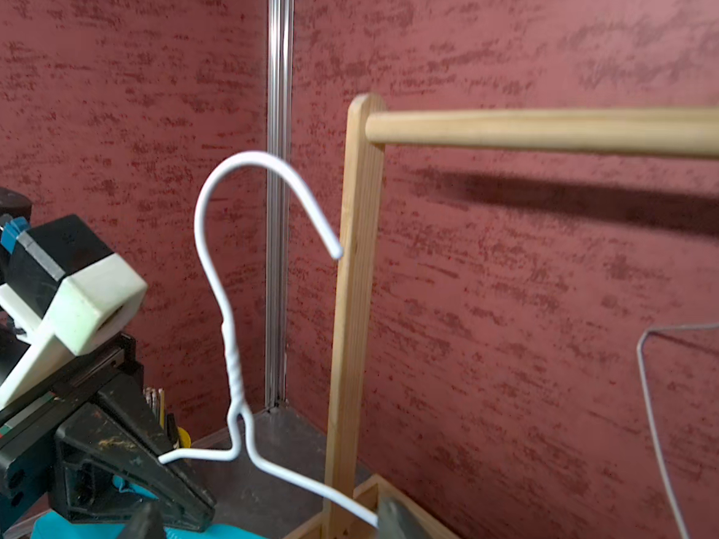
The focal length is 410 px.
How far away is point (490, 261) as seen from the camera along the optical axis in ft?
1.902

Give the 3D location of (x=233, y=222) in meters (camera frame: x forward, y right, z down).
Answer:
(0.777, -0.248, -0.086)

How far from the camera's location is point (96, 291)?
142 mm

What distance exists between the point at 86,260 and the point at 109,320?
0.024 meters

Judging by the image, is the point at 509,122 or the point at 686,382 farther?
the point at 686,382

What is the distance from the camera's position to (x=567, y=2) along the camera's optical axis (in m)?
0.485

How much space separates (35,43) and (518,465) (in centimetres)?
82.6

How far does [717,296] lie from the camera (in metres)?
0.453

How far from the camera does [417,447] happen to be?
71.1 centimetres

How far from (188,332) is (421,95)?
0.546 meters

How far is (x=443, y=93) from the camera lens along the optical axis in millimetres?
584

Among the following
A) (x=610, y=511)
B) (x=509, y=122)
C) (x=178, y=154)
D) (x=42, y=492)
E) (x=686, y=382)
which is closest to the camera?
(x=42, y=492)

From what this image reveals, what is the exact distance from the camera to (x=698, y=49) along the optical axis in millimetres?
434

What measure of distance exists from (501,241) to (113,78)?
577mm

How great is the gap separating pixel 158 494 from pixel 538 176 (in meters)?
0.494

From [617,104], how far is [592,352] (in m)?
0.239

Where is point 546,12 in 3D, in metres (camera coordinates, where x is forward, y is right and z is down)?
(0.498, 0.183, -0.246)

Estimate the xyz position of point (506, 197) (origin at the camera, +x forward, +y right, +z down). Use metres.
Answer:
(0.554, 0.165, -0.079)

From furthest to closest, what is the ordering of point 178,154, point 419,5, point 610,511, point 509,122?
1. point 178,154
2. point 419,5
3. point 610,511
4. point 509,122

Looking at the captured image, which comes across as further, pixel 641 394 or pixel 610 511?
pixel 610 511

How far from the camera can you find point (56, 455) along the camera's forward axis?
166mm

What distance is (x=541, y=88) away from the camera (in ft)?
1.681

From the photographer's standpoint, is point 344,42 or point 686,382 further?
point 344,42
